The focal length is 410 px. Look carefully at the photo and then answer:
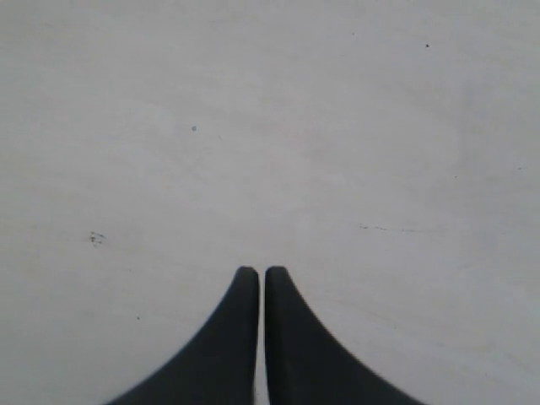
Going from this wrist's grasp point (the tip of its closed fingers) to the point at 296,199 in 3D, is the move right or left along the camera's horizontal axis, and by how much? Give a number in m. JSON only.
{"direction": "right", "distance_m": 0.026}

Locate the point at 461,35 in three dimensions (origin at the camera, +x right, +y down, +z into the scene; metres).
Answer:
(0.214, -0.166, 0.466)

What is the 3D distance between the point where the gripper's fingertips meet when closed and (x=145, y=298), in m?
0.24

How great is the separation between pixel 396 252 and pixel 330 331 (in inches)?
3.60

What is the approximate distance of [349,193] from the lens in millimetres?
381

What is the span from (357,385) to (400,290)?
0.32m

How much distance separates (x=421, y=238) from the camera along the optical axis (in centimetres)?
37.6

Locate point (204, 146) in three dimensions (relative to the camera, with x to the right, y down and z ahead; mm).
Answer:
(-58, -35, 379)

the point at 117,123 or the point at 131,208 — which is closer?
the point at 131,208

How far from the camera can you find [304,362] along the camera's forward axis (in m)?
0.07

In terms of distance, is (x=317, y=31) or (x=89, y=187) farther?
(x=317, y=31)

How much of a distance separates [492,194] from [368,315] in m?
0.17

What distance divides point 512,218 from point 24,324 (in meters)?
0.42

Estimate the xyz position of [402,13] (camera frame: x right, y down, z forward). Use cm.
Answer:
(14.8, -19.1, 46.5)

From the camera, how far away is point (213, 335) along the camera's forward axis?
0.262ft

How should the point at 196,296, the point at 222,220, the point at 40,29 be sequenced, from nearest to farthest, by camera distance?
the point at 196,296 → the point at 222,220 → the point at 40,29

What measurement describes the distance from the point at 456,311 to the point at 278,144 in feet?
0.69

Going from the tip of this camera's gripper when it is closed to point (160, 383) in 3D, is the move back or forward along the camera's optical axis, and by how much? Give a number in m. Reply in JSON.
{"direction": "back", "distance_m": 0.056}

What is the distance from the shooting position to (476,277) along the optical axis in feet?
1.21

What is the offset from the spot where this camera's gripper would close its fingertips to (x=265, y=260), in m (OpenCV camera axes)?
(-0.002, 0.032, 0.230)

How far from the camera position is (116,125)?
14.74 inches

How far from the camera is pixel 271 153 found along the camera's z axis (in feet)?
1.26

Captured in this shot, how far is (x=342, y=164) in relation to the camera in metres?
0.39

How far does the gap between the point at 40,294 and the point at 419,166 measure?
0.34 m

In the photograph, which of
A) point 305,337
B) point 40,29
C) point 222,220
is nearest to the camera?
point 305,337

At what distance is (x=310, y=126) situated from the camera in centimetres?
40.0
